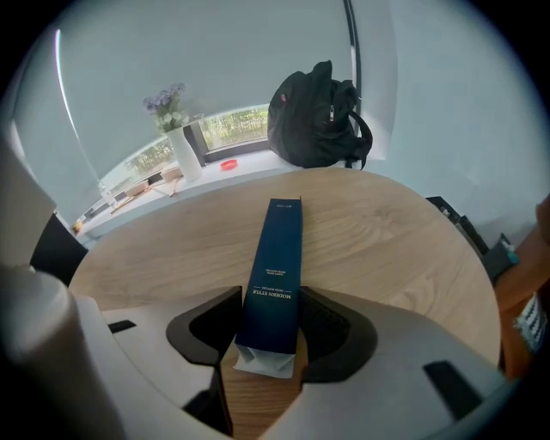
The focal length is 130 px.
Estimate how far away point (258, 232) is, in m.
0.166
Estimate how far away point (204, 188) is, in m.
0.487
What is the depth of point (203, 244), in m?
0.164
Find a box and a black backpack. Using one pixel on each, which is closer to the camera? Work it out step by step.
Box: pixel (266, 337), depth ≈ 7.6 cm
Black backpack: pixel (310, 129), depth ≈ 33.9 cm
Depths: 7.6 < 33.9
Closer: box
